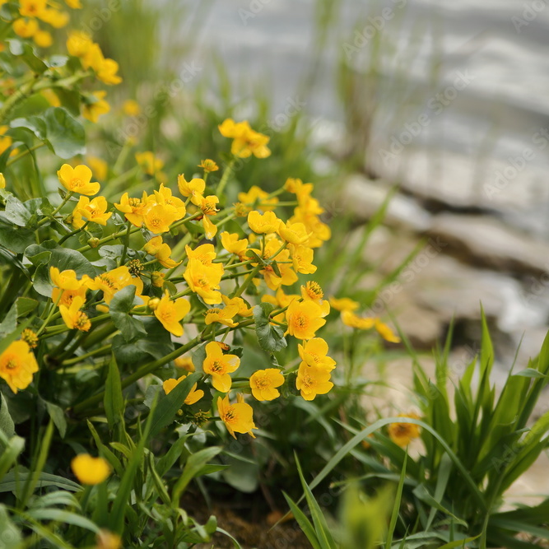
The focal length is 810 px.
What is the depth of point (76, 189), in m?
0.56
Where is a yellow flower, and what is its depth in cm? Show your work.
Pixel: (114, 282)
Edge pixels: (86, 284), (141, 281)
Size in pixels = √((141 - 86)² + (284 - 281)²) = 55 px
Real size ≈ 3.7 cm
Depth = focal length × real size / size in pixels = 810 × 3.7 / 55 = 54.5 cm
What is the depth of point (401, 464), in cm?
68.1
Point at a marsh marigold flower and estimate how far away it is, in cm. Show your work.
Pixel: (16, 365)
Edge pixels: (15, 392), (18, 341)
Size in pixels = √((18 - 15)² + (392 - 341)²) = 51 px
Real size ≈ 3.2 cm
Depth = focal length × real size / size in pixels = 810 × 3.2 / 51 = 50.8 cm
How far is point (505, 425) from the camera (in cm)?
64.6
